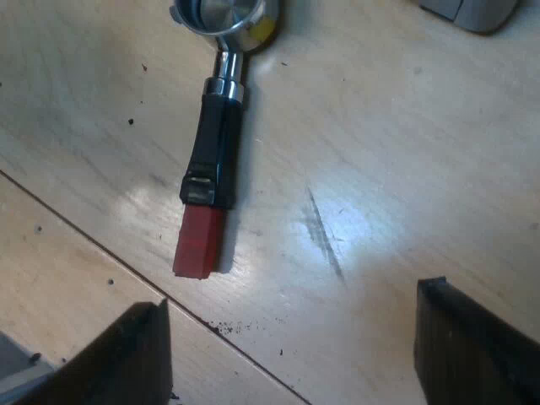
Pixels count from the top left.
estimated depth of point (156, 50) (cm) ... 36.1
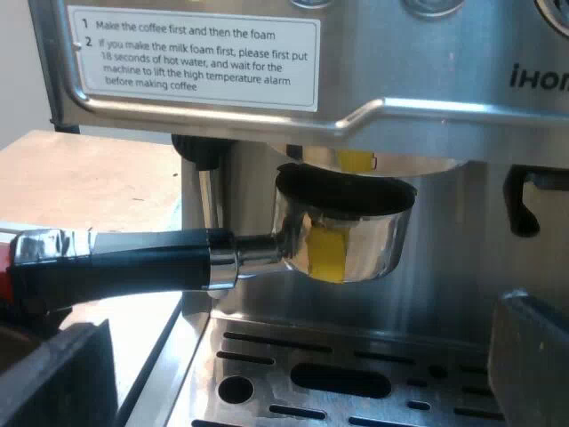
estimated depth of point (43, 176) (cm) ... 59.9
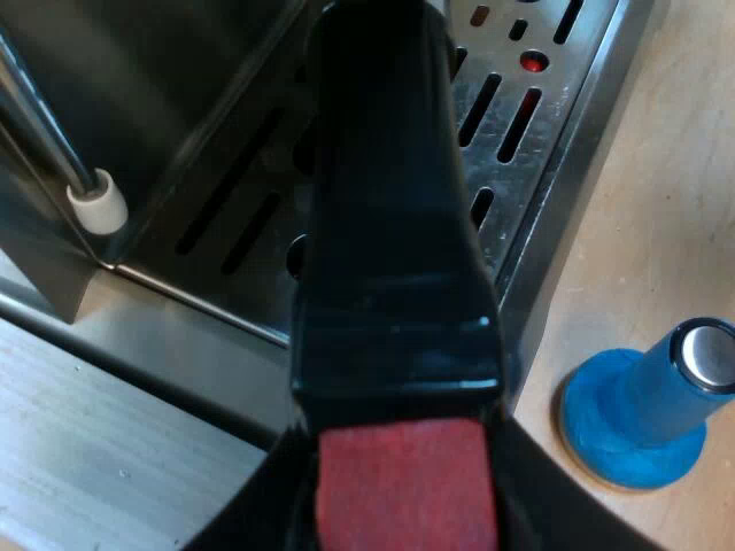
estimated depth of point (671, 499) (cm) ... 24.7
